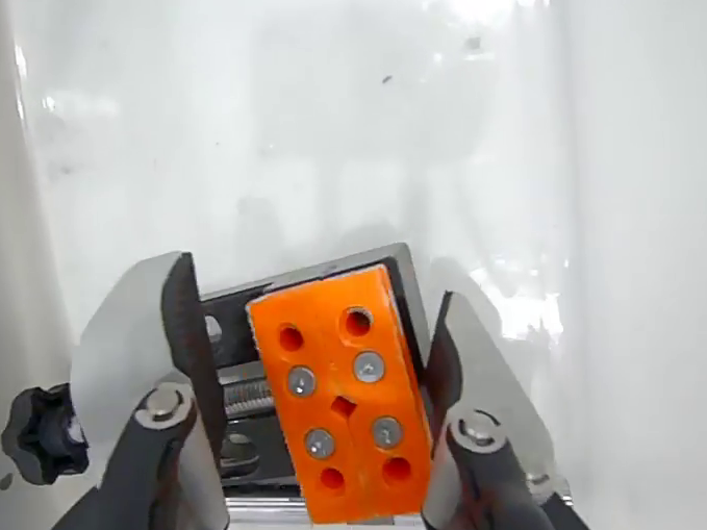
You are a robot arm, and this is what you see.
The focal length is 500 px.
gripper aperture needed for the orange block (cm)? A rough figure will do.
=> Close to 3 cm.
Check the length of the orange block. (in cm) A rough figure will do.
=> It comes to about 6 cm.
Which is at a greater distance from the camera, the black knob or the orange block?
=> The black knob, I'd say.
